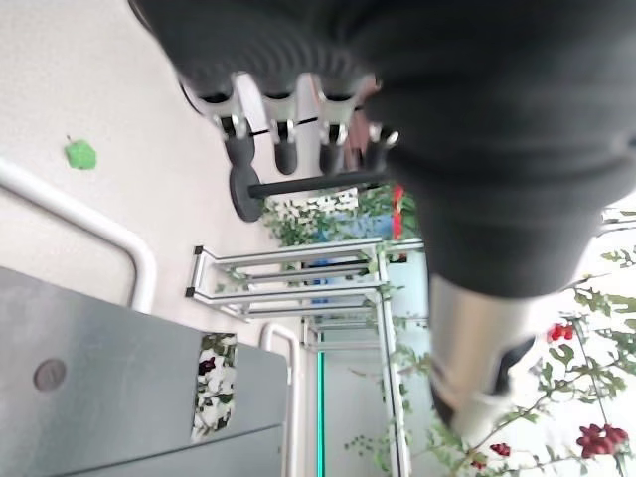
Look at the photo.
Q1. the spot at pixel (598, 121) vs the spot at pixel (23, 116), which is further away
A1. The spot at pixel (23, 116).

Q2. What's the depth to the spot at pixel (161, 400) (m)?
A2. 0.321 m.

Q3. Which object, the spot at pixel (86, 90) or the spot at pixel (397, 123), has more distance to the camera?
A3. The spot at pixel (86, 90).

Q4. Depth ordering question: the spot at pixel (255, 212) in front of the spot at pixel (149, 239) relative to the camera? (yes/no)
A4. No.

